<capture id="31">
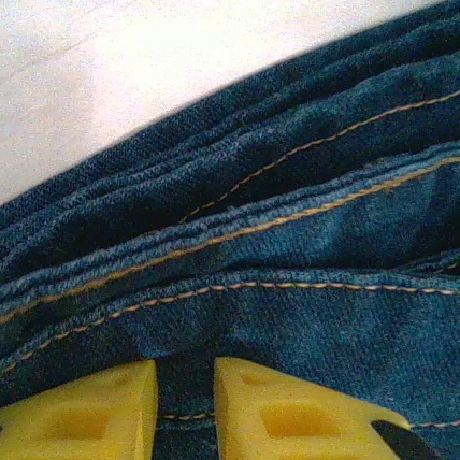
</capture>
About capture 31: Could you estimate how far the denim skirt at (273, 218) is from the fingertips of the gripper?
Looks like 1.6 inches.
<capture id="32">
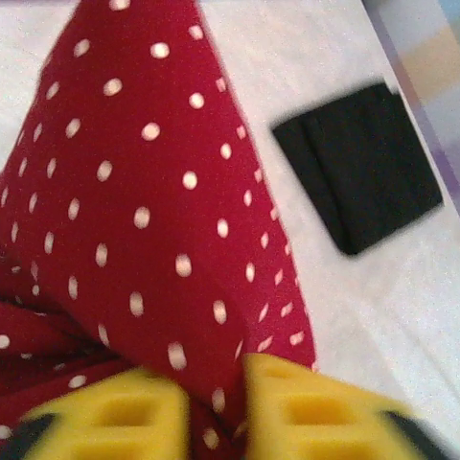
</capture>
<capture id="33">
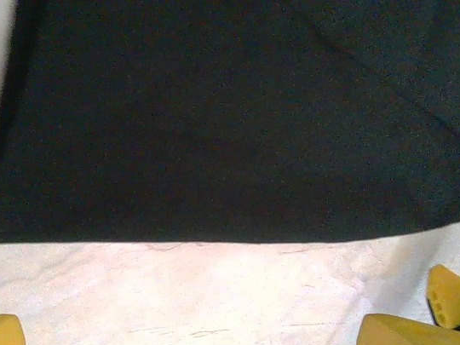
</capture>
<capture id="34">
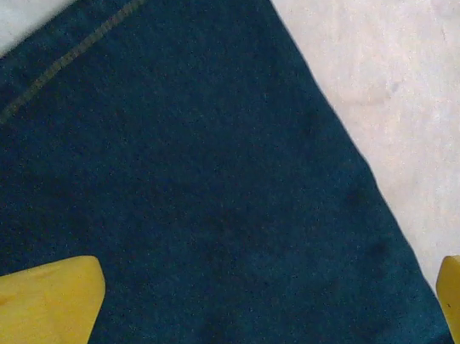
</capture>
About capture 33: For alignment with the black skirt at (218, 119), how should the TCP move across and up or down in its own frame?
Adjust 0.5 inches to the right and 1.7 inches up.
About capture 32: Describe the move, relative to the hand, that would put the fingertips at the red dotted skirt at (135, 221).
Roughly 0.7 inches to the left, 1.5 inches up and 0.2 inches forward.
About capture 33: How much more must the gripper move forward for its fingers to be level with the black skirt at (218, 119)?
That'd be 3.1 inches.
